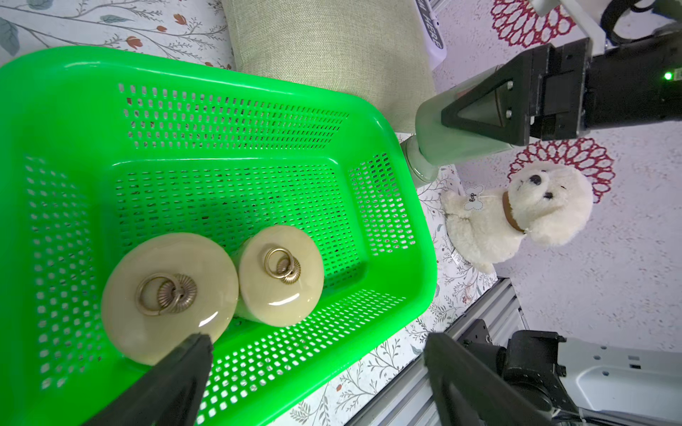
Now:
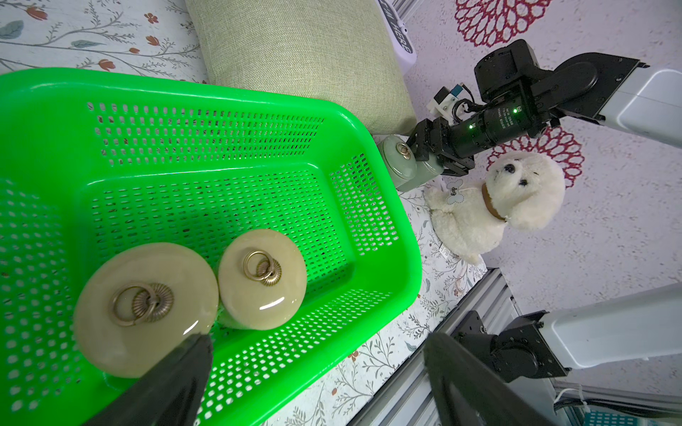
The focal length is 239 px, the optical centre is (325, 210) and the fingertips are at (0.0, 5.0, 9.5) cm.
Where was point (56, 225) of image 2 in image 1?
[83, 204]
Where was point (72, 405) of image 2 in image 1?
[95, 383]
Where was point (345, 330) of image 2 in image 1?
[357, 333]
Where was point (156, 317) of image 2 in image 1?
[180, 308]
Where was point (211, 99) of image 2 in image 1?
[239, 87]
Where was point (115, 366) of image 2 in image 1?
[135, 350]
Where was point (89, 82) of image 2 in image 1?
[122, 63]
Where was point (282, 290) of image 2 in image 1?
[300, 288]
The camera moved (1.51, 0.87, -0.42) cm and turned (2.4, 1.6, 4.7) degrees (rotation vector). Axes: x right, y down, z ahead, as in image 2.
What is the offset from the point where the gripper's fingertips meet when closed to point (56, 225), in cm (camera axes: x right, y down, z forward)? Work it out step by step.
Same point in image 1: (83, 204)
Lens distortion: small, but non-square pixels can throw off triangulation
Depth by eye ≈ 19.5 cm
Right of the camera = (x - centre x) · depth / focal length = (56 - 325) · 19.5 / 239 = -21.9 cm
Down from the camera = (y - centre y) · depth / focal length = (225 - 210) · 19.5 / 239 = 1.2 cm
From the fingertips = (right, down, depth) - fingertips = (-21.9, 1.2, 19.5) - (0.0, 5.0, 9.5) = (-21.9, -3.8, 10.0) cm
Is that point where the fingertips would close? no
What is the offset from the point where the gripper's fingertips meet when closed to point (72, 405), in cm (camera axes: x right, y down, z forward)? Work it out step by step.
Same point in image 1: (95, 383)
Lens distortion: small
Without the rotation = (95, 383) rotated by (-2.4, -1.6, -4.7) degrees = (90, 424)
Shift in y = 424 - 405 = 19 px
Pixels from centre = 424 - 210 = 214 px
Depth = (focal length · move down - pixels from centre · move ahead) / shift = (239 · 0.87 - 214 · (-0.42)) / 19 = (207.93 - (-89.88)) / 19 = 297.81 / 19 = 15.7 cm
Right of the camera ≈ -16.7 cm
Down from the camera ≈ 12.1 cm
From the fingertips = (right, down, depth) - fingertips = (-16.7, 12.1, 15.7) - (0.0, 5.0, 9.5) = (-16.7, 7.1, 6.2) cm
Is that point where the fingertips would close? no
